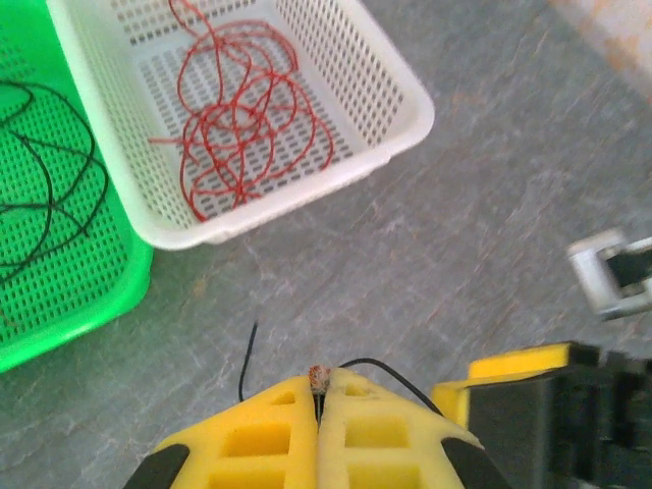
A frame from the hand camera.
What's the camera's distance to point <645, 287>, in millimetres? Maybe 175 mm.
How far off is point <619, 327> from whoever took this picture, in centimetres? Roughly 38.0 cm from the viewpoint.
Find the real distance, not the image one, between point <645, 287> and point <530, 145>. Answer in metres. Estimated: 0.322 m.
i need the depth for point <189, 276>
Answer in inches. That's 15.4 in.
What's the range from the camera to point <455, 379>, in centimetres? I'd say 36.2 cm.
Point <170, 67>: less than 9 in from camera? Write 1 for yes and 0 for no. 0
